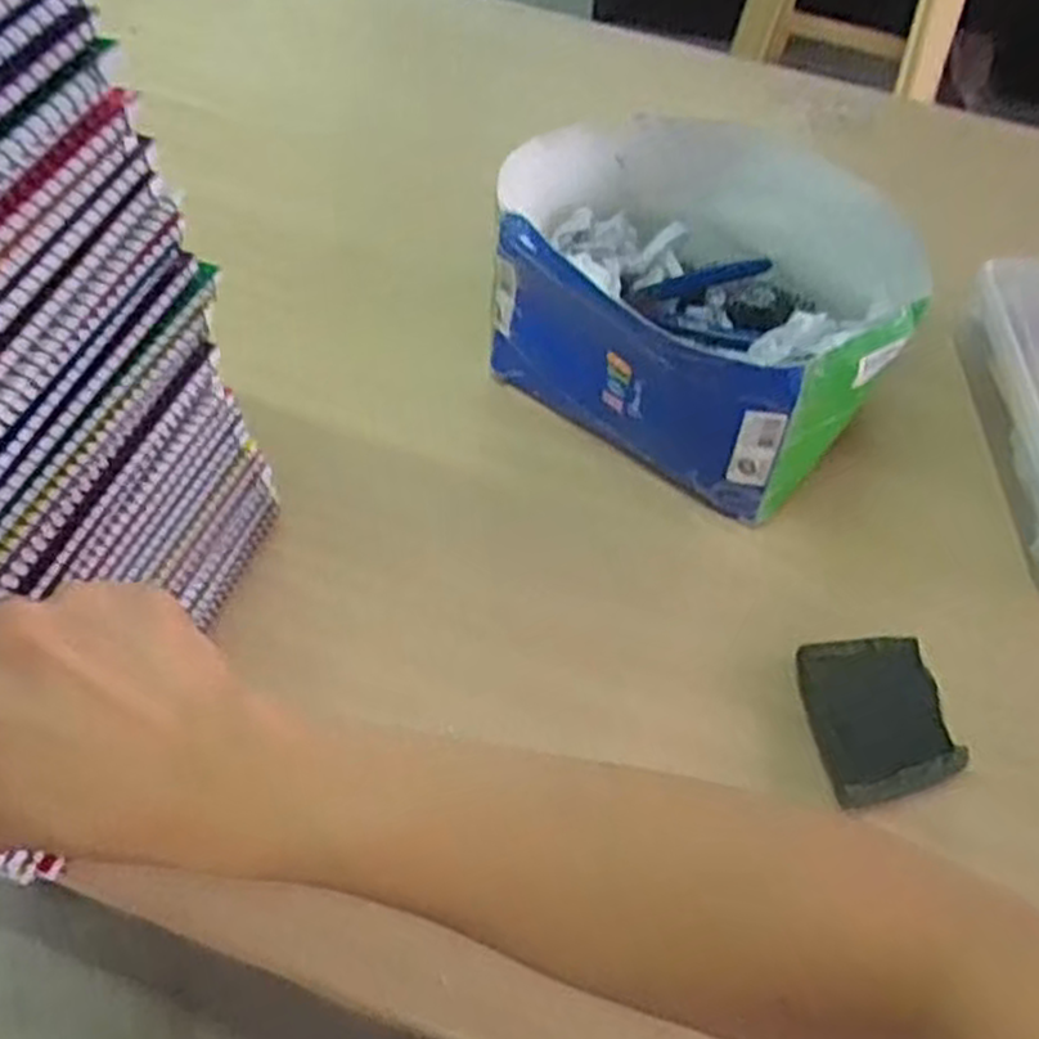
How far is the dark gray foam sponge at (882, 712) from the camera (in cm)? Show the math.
Edge pixels: (848, 639), (907, 797)
Real size ≈ 9.1 cm
Size in the image = √((907 - 848)² + (797 - 639)²) = 169 px
Focal length ≈ 990 px
Depth = focal length · real size / size in the image = 990 · 9.1 / 169 = 53.3 cm
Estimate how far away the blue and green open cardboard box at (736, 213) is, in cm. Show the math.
Edge pixels: (498, 171), (866, 393)
Real size ≈ 27.4 cm
Size in the image = √((866 - 498)² + (393 - 171)²) = 430 px
Depth = focal length · real size / size in the image = 990 · 27.4 / 430 = 63.1 cm
